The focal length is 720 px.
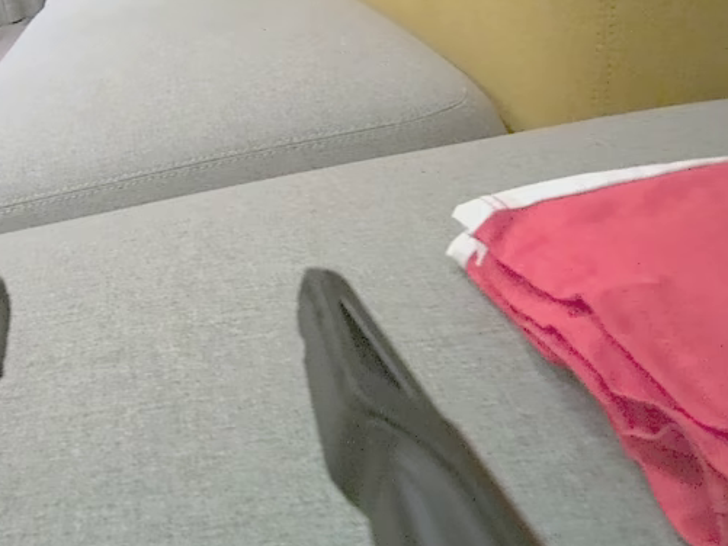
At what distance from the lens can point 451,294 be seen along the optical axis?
1.012ft

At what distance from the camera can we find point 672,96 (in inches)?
23.71

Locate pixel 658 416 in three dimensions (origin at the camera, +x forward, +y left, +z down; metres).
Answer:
(0.226, -0.076, 0.038)

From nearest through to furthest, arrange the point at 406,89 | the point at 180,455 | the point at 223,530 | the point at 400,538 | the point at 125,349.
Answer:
the point at 400,538
the point at 223,530
the point at 180,455
the point at 125,349
the point at 406,89

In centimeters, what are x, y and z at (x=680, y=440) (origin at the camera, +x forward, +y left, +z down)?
(22.0, -7.9, 4.4)

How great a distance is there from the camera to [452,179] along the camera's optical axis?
414 mm

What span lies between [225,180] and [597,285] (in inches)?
15.48

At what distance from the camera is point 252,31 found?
2.592 ft

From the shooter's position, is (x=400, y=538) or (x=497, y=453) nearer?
(x=400, y=538)

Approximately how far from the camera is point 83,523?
211 millimetres

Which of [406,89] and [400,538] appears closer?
[400,538]

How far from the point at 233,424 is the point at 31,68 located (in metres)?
0.72

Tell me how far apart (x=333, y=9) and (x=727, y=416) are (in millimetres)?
749

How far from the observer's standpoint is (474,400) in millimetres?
257

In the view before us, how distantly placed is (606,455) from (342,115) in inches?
16.90

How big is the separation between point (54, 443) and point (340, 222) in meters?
0.18

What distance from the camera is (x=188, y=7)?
36.86 inches

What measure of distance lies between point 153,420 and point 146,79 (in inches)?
20.39

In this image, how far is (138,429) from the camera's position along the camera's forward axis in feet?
0.80

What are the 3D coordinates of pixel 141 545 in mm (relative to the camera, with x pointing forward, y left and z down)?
(206, 64, 81)

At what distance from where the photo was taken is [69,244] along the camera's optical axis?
0.38 meters

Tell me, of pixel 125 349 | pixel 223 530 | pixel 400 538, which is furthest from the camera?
pixel 125 349
